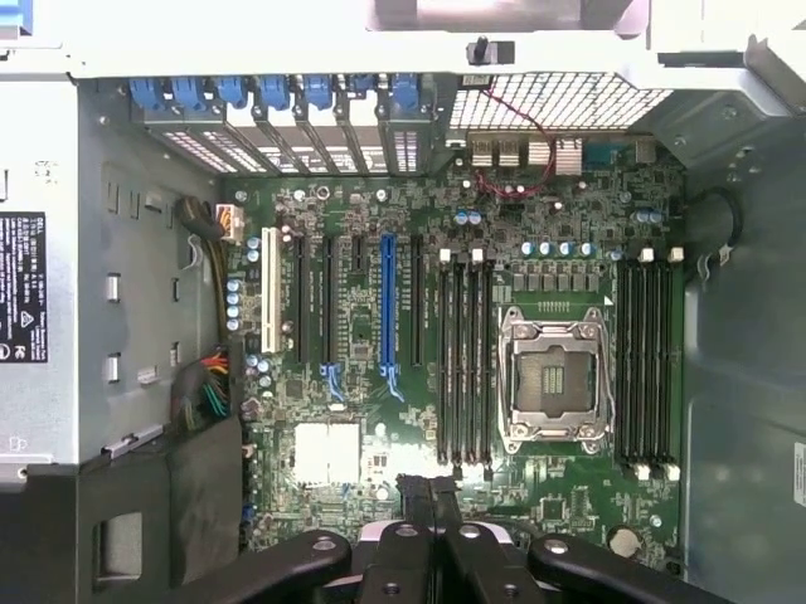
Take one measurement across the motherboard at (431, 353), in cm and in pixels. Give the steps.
Real size ≈ 30.8 cm
Endpoints: (244, 353), (681, 355)
Size in pixels = √((681 - 244)² + (355 - 353)²) = 437 px
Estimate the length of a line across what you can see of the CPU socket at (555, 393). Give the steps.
Real size ≈ 8.4 cm
Endpoints: (555, 321), (555, 441)
Size in pixels = 441 - 321 = 120 px
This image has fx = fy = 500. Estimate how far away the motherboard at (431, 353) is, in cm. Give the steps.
Depth = focal length · real size / size in pixels = 500 · 30.8 / 437 = 35.2 cm
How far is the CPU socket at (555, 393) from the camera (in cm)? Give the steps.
Depth = focal length · real size / size in pixels = 500 · 8.4 / 120 = 35.0 cm
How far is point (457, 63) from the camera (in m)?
0.199
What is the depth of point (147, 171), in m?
0.264
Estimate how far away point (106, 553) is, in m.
0.224
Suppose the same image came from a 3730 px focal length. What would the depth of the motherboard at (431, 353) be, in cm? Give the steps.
Depth = focal length · real size / size in pixels = 3730 · 30.8 / 437 = 262.9 cm
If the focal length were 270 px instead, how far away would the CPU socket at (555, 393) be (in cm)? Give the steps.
Depth = focal length · real size / size in pixels = 270 · 8.4 / 120 = 18.9 cm
